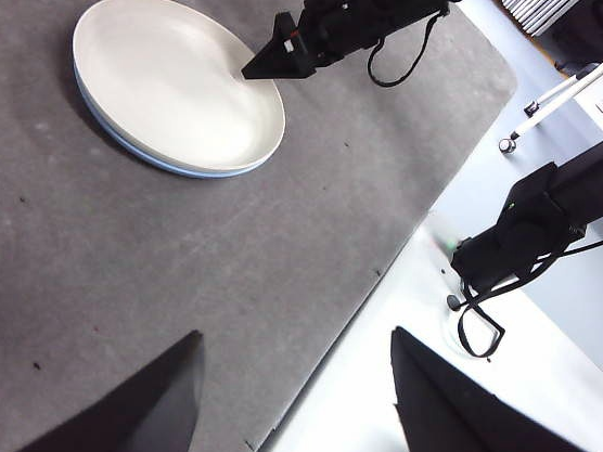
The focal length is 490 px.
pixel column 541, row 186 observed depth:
48.5 cm
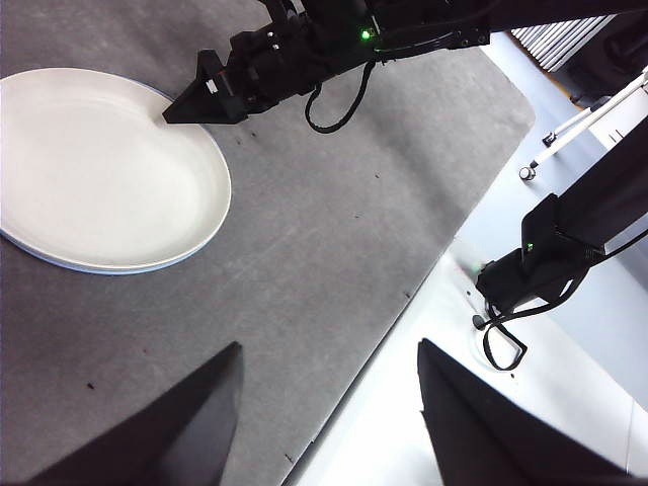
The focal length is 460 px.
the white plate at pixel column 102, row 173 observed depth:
39.8 cm
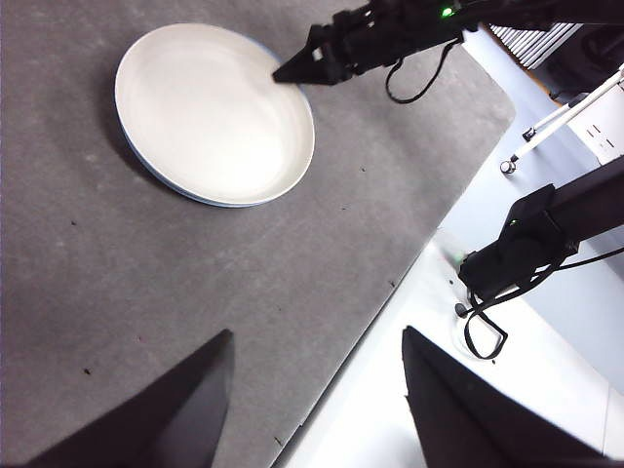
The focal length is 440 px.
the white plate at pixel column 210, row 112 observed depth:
49.4 cm
